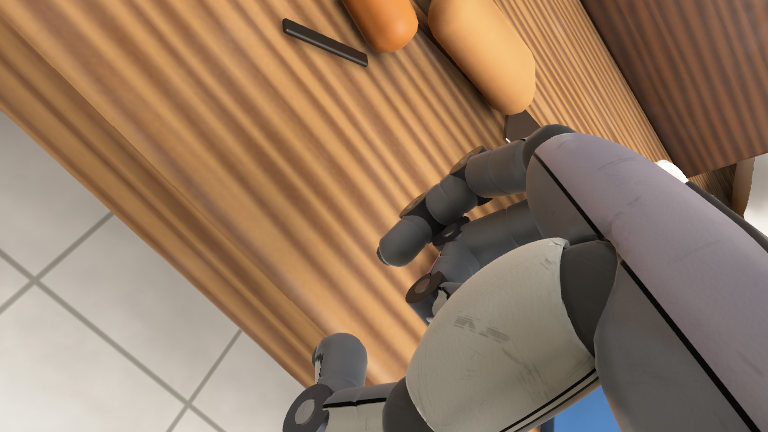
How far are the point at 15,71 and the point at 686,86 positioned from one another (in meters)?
0.61

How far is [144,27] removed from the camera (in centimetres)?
17.2

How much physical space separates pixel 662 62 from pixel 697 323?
1.934 feet

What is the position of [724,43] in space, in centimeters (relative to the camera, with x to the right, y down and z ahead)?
(34.2, -17.3, 52.6)

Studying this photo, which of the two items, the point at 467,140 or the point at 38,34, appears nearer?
the point at 38,34

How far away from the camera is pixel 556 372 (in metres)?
0.08

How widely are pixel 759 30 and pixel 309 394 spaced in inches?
23.19

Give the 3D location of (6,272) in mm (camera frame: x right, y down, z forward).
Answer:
(-528, 79, 732)

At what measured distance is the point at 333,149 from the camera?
0.22 m

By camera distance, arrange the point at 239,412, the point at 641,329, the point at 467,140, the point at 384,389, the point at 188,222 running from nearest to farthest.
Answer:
the point at 641,329
the point at 384,389
the point at 188,222
the point at 467,140
the point at 239,412

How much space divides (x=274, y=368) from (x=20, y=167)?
53.2 cm

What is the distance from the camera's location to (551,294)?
76 millimetres

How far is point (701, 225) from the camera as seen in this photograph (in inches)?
2.86

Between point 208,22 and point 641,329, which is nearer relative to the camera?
point 641,329

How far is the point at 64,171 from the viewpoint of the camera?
826mm

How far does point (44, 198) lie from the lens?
31.25 inches

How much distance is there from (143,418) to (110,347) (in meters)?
0.12

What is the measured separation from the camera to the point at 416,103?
0.27 m

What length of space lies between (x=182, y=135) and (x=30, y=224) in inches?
29.69

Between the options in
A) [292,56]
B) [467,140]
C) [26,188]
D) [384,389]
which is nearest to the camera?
[384,389]

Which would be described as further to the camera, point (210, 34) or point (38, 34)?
point (210, 34)

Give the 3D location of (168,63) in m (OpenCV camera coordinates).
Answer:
(-0.072, -0.051, 0.175)

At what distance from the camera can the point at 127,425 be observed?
0.78m
